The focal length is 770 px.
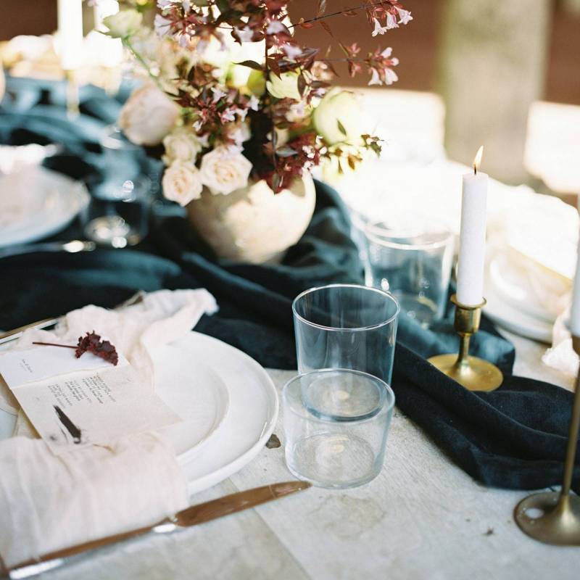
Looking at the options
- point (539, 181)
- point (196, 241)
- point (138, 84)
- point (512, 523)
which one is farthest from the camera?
point (539, 181)

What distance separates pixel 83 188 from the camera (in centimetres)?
156

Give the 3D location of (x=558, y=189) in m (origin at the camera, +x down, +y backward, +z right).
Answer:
(-0.49, -3.74, 1.31)

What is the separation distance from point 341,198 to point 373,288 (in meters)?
0.58

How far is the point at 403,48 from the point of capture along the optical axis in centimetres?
528

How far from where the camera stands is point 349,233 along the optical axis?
142 cm

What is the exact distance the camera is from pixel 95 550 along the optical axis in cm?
72

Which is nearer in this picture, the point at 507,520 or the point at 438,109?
the point at 507,520

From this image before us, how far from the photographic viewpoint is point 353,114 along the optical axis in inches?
44.9

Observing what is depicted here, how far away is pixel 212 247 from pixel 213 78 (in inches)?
12.1

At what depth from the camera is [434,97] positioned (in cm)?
451

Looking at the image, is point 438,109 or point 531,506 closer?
point 531,506

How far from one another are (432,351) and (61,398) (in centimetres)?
52

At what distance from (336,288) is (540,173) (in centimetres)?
325

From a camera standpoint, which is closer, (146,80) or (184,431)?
(184,431)

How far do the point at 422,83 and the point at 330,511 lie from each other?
4.35 m

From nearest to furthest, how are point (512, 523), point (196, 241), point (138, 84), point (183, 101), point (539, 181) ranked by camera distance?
point (512, 523) → point (183, 101) → point (196, 241) → point (138, 84) → point (539, 181)

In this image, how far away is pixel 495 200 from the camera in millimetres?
1499

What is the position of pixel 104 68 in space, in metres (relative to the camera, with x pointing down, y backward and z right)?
(-0.56, -1.93, -0.47)

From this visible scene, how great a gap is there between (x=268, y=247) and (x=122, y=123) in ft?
1.05

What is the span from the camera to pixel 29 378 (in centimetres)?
92

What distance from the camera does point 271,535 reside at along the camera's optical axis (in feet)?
2.48

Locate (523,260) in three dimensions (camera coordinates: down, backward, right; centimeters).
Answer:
(-5, -121, 37)
